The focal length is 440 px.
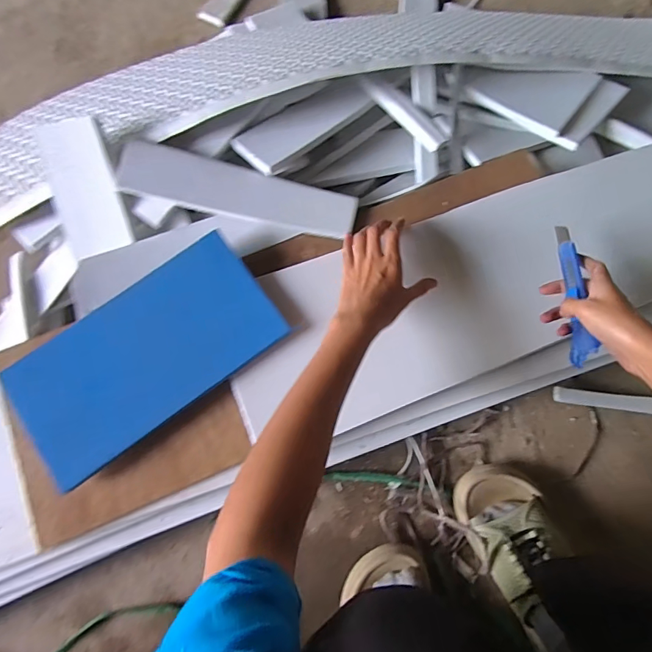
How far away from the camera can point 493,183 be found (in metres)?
0.55

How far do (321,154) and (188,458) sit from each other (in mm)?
430

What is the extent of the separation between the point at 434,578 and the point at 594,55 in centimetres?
70.9

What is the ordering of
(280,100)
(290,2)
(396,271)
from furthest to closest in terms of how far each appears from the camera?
(290,2) → (280,100) → (396,271)

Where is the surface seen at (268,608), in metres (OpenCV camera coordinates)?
(-0.029, 0.146, 0.245)

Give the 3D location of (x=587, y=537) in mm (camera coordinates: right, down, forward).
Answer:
(331, 265, 546)

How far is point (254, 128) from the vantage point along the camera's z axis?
573mm

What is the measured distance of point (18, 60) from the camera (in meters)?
0.76

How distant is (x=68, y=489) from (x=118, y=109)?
1.529 feet

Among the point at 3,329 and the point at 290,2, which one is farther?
the point at 290,2

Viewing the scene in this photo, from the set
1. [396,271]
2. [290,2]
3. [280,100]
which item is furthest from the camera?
[290,2]

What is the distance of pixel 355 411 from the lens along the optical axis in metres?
0.49

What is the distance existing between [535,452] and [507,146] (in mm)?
417

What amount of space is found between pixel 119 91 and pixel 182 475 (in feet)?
1.71

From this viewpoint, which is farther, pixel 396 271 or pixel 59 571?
pixel 59 571

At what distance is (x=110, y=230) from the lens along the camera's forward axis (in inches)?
22.27

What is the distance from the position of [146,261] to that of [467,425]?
0.45 metres

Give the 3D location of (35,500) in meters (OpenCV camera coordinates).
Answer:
(-0.305, 0.182, 0.512)

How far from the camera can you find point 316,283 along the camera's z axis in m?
0.54

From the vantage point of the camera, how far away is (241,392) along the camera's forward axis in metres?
0.51

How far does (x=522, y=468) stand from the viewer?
0.56 meters

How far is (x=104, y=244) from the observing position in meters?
0.58

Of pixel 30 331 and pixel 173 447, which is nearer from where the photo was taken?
pixel 173 447
